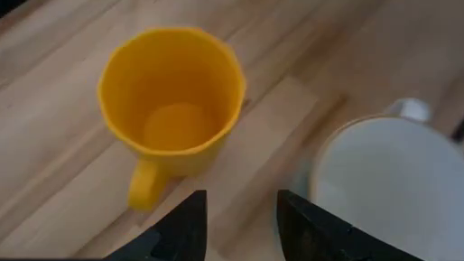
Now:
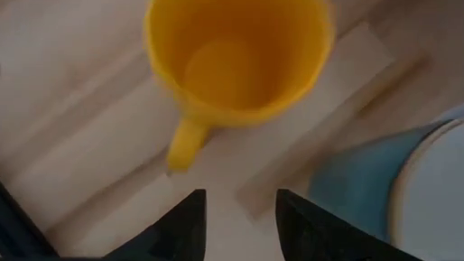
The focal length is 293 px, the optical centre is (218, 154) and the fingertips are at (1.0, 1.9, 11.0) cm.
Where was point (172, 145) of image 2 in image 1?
[131, 186]
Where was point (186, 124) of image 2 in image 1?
[141, 166]
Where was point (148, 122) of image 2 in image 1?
[116, 181]
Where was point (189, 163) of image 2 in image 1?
[151, 207]
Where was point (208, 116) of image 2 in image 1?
[160, 157]
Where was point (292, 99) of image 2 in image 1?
[227, 127]
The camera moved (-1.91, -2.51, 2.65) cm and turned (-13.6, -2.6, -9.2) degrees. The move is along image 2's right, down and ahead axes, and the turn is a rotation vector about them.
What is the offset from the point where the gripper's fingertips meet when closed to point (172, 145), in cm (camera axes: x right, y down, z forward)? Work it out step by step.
Match in image 1: (131, 186)
Lens distortion: small
With the camera's turn undone = (131, 186) rotated by (13.6, 2.6, 9.2) degrees = (146, 103)
Parallax in y = 103 - 145 = -42 px
Pixels from centre = 103 - 154 = -51 px
Depth = (focal length · move down - pixels from centre · move ahead) / parallax = (293 · (-2.51) - (-51) · 2.65) / (-42) = (-735.43 - (-135.15)) / (-42) = -600.28 / (-42) = 14.3 cm
Right of the camera = (x - centre x) · depth / focal length = (172 - 218) · 14.3 / 293 = -2.2 cm
Down from the camera = (y - centre y) · depth / focal length = (145 - 154) · 14.3 / 293 = -0.4 cm
Offset = (right, down, depth) - fingertips = (-2.2, -0.4, 14.3) - (1.0, 1.9, 11.0) = (-3.2, -2.3, 3.3) cm
Between the fingers? no
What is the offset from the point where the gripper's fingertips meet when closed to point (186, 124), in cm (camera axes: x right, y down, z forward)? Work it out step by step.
Match in image 1: (141, 166)
Lens distortion: small
With the camera's turn undone = (141, 166) rotated by (13.6, 2.6, 9.2) degrees = (158, 85)
Parallax in y = 85 - 124 = -39 px
Pixels from centre = 85 - 154 = -69 px
Depth = (focal length · move down - pixels from centre · move ahead) / parallax = (293 · (-2.51) - (-69) · 2.65) / (-39) = (-735.43 - (-182.85)) / (-39) = -552.58 / (-39) = 14.2 cm
Right of the camera = (x - centre x) · depth / focal length = (186 - 218) · 14.2 / 293 = -1.6 cm
Down from the camera = (y - centre y) · depth / focal length = (124 - 154) · 14.2 / 293 = -1.5 cm
Offset = (right, down, depth) - fingertips = (-1.6, -1.5, 14.2) - (1.0, 1.9, 11.0) = (-2.6, -3.4, 3.2) cm
Between the fingers? no
